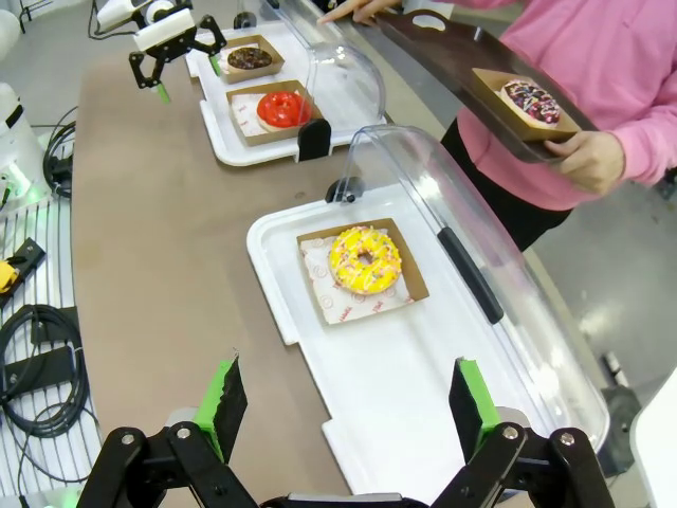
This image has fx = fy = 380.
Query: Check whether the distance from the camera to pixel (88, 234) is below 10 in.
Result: no
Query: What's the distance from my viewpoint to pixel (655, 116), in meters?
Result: It's roughly 0.394 m from the lens.
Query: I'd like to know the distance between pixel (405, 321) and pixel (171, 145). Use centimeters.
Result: Looks like 47.3 cm.
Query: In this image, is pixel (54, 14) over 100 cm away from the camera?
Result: yes
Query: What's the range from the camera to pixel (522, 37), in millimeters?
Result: About 552 mm from the camera.
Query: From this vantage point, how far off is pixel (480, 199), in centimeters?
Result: Somewhere near 39.0 cm.
